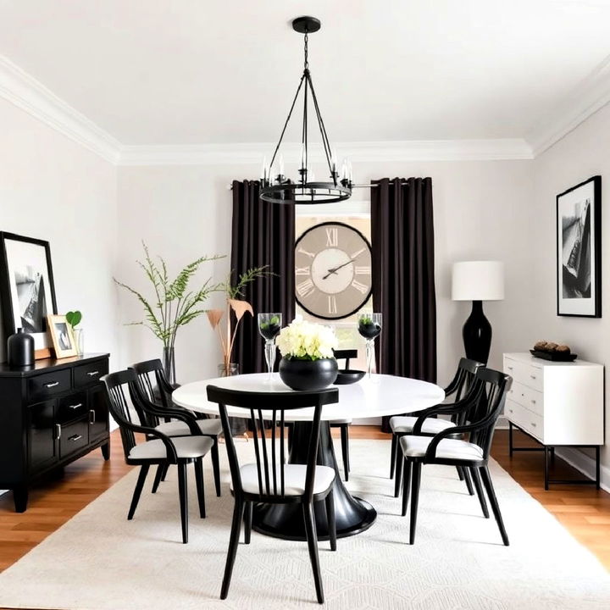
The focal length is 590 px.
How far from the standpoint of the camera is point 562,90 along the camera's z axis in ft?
13.8

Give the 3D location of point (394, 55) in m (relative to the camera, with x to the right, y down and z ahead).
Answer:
(0.54, -1.52, 3.57)

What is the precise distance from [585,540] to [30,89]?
438 centimetres

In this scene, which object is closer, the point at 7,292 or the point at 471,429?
the point at 471,429

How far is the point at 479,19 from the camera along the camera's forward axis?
3105 mm

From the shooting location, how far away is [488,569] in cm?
262

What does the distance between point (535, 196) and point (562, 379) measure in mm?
2266

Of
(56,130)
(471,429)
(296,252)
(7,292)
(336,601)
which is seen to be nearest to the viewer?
(336,601)

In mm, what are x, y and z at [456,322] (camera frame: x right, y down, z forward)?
(1452, 167, 5645)

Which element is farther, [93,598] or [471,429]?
[471,429]

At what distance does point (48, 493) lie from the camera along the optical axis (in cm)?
370

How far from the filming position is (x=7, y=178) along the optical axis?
3865mm

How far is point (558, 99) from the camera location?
4.39m

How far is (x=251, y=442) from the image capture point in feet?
16.7

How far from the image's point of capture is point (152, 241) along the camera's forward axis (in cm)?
582

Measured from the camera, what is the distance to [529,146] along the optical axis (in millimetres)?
5477

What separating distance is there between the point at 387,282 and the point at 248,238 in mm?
1396

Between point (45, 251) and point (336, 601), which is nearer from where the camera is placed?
point (336, 601)

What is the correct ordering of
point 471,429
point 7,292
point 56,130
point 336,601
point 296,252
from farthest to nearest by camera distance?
1. point 296,252
2. point 56,130
3. point 7,292
4. point 471,429
5. point 336,601

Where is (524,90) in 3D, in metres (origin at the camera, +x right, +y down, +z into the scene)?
(1.57, -1.54, 4.21)

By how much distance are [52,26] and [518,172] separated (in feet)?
13.7

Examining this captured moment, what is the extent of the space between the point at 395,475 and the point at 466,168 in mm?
3154

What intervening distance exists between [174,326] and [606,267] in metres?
3.61
